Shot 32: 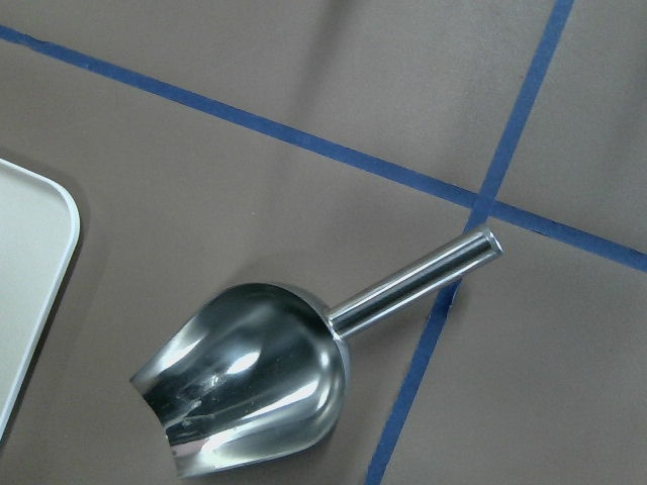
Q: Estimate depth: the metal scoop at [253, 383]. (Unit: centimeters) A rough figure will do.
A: Estimated at 28 centimeters.
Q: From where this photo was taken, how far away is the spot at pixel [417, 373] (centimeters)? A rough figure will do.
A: I'd say 28 centimeters.
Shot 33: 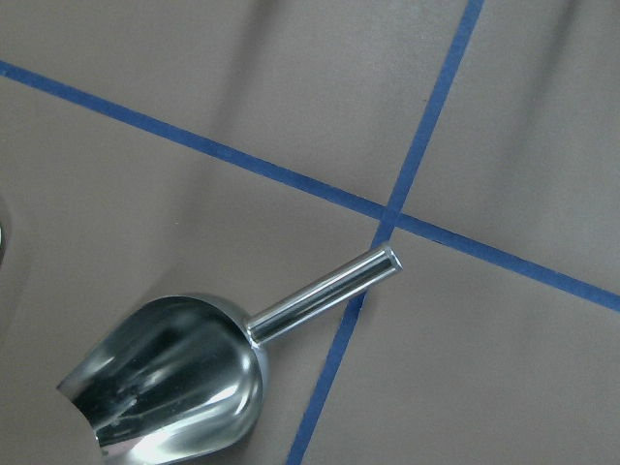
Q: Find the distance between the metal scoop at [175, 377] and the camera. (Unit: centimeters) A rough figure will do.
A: Close to 28 centimeters.
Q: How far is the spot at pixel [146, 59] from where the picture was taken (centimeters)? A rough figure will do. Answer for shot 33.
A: Roughly 31 centimeters.
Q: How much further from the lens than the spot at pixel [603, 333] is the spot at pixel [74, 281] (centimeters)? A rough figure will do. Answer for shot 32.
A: Roughly 6 centimeters farther from the camera.
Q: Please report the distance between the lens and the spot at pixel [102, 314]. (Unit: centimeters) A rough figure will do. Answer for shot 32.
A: I'd estimate 32 centimeters.
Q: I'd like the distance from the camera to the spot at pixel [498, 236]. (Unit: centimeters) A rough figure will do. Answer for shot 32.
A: Its depth is about 28 centimeters.
